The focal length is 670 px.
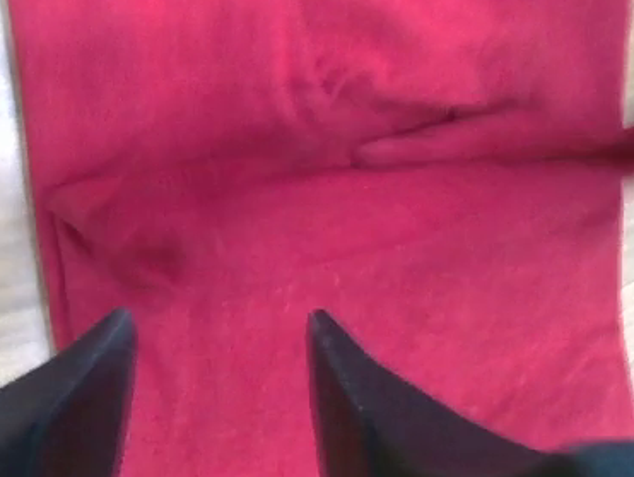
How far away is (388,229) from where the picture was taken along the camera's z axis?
0.268 meters

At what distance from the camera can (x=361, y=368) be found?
108mm

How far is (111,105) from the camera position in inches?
7.90

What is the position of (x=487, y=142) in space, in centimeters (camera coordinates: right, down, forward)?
(7.1, -4.0, 29.2)

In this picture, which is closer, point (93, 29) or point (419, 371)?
point (93, 29)

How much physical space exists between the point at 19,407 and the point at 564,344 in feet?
0.987

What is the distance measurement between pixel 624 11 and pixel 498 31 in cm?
8.6

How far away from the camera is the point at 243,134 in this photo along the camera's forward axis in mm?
227

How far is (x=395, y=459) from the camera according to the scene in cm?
7.0

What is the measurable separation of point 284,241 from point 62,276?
3.12 inches

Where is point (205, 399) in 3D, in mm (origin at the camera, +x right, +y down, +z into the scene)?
(-39, 56, 231)

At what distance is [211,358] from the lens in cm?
23.0

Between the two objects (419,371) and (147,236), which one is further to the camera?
(419,371)

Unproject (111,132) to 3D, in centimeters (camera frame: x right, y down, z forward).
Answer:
(-6.3, -3.3, 20.1)

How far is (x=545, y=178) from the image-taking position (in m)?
0.314

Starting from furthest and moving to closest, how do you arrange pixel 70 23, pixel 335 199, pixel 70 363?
pixel 335 199
pixel 70 23
pixel 70 363

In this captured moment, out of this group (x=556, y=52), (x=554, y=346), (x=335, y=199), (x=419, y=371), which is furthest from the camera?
(x=554, y=346)

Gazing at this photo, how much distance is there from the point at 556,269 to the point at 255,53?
18.5 centimetres

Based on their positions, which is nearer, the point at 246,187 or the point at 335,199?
the point at 246,187

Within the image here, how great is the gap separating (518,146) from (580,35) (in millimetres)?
63

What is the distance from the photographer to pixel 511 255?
0.311 meters

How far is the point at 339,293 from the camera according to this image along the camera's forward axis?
25.9cm

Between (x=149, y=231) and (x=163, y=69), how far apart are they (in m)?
0.052
